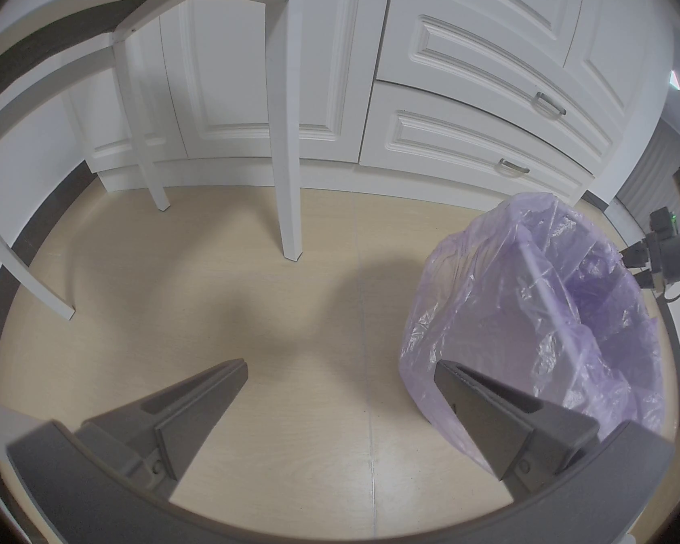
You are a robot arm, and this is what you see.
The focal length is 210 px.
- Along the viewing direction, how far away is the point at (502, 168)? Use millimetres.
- The camera depth at the point at (502, 168) is 413 mm.
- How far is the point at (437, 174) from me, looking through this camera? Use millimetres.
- The camera depth at the point at (437, 174) is 446 mm.
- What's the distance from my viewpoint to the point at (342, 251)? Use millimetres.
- The camera sees the point at (342, 251) at a depth of 391 mm.
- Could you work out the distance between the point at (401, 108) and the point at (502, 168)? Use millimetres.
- In the real scene, the point at (401, 108) and the point at (502, 168) are separated by 316 mm, point to point.
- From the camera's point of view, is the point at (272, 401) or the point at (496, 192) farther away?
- When the point at (496, 192) and the point at (272, 401) are compared by camera distance, the farther is the point at (496, 192).
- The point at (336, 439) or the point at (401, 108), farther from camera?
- Of the point at (336, 439) and the point at (401, 108), the one with the larger depth is the point at (401, 108).
